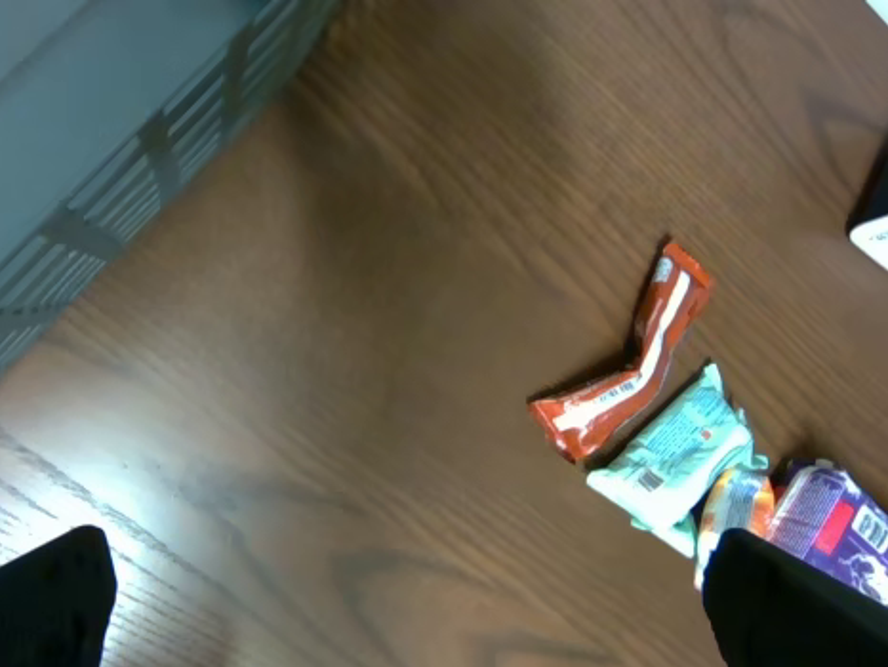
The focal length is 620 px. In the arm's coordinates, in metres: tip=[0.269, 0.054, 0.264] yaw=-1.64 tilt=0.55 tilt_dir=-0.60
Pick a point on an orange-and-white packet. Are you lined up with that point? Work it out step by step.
Orange-and-white packet: at (584, 416)
Going straight down, the gripper lands at: (265, 407)
Error right in the image ≈ 0.196 m
Error up in the image ≈ -0.006 m
Image right, in the arm's axes = (cos(yaw), sin(yaw)) = (cos(-1.64), sin(-1.64)) = (-0.069, -0.998)
Image up, in the arm's axes = (-sin(yaw), cos(yaw)) = (0.998, -0.069)
Move = error right · image right + error up · image up = 0.196 · (-0.069, -0.998) + (-0.006) · (0.998, -0.069) = (-0.020, -0.195) m
New position = tip + move = (0.269, 0.054) + (-0.020, -0.195) = (0.249, -0.141) m
Distance to move = √((-0.020)² + (-0.195)²) = 0.196 m
Lined up (within 0.02 m)? 0.196 ≥ 0.02, so no
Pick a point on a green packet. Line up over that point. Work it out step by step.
Green packet: at (694, 441)
Going straight down, the gripper lands at: (265, 407)
Error right in the image ≈ 0.277 m
Error up in the image ≈ -0.024 m
Image right, in the arm's axes = (cos(yaw), sin(yaw)) = (cos(-1.64), sin(-1.64)) = (-0.069, -0.998)
Image up, in the arm's axes = (-sin(yaw), cos(yaw)) = (0.998, -0.069)
Move = error right · image right + error up · image up = 0.277 · (-0.069, -0.998) + (-0.024) · (0.998, -0.069) = (-0.043, -0.275) m
New position = tip + move = (0.269, 0.054) + (-0.043, -0.275) = (0.226, -0.221) m
Distance to move = √((-0.043)² + (-0.275)²) = 0.278 m
Lined up before moving (within 0.02 m)? 0.278 ≥ 0.02, so no
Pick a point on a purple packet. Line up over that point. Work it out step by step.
Purple packet: at (833, 530)
Going straight down, the gripper lands at: (265, 407)
Error right in the image ≈ 0.365 m
Error up in the image ≈ -0.083 m
Image right, in the arm's axes = (cos(yaw), sin(yaw)) = (cos(-1.64), sin(-1.64)) = (-0.069, -0.998)
Image up, in the arm's axes = (-sin(yaw), cos(yaw)) = (0.998, -0.069)
Move = error right · image right + error up · image up = 0.365 · (-0.069, -0.998) + (-0.083) · (0.998, -0.069) = (-0.108, -0.359) m
New position = tip + move = (0.269, 0.054) + (-0.108, -0.359) = (0.161, -0.305) m
Distance to move = √((-0.108)² + (-0.359)²) = 0.375 m
Lined up before moving (within 0.02 m)? 0.375 ≥ 0.02, so no
